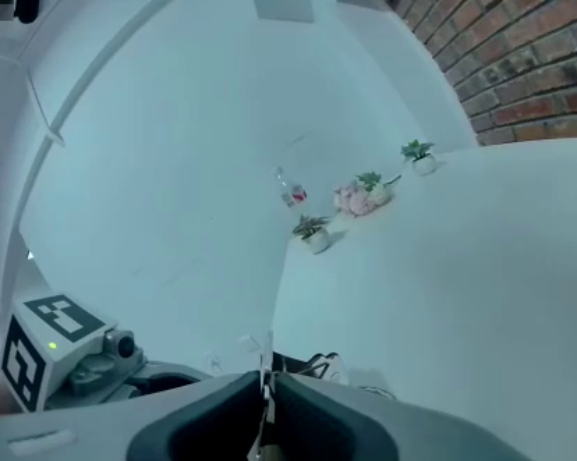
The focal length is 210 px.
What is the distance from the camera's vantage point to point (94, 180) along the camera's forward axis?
2.921 ft

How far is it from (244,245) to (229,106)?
1.924 feet

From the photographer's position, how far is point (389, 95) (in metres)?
0.664

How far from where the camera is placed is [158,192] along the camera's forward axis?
884 mm

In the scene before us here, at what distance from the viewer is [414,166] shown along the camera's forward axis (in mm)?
507

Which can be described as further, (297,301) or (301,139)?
(301,139)

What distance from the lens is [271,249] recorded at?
2.932 feet

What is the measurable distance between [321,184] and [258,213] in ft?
0.908

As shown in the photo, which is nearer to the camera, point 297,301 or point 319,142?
point 297,301

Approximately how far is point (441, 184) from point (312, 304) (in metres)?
0.354

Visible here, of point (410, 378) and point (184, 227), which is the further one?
point (184, 227)

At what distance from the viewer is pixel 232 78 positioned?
78.4 centimetres

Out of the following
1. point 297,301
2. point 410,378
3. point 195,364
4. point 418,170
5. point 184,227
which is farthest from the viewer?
point 195,364

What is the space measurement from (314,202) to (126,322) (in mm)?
1353

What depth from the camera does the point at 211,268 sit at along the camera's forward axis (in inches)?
36.62

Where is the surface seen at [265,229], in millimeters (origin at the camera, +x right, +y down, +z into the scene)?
(-96, -7, 881)

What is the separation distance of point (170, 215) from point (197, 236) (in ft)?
0.537

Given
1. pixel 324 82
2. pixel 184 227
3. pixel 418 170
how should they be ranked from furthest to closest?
pixel 184 227
pixel 324 82
pixel 418 170

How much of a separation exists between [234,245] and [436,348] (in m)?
0.859

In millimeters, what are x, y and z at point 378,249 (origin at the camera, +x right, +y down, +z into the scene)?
(134, 26, 303)

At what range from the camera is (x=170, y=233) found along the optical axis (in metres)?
0.913

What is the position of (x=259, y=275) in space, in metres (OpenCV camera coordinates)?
(-0.127, 0.198, 0.919)

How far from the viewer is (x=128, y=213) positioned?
91.1 cm
